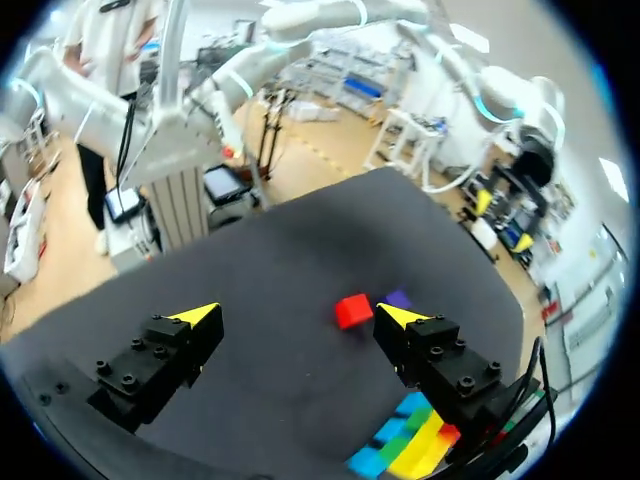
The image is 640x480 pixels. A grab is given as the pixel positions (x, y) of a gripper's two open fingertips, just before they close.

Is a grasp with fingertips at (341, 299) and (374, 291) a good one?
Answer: No

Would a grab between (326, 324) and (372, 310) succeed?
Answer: Yes

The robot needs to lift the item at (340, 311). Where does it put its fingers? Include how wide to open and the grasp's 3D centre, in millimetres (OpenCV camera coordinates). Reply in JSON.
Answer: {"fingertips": [[333, 289], [361, 342]], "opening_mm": 76, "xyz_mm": [49, 99, 236]}

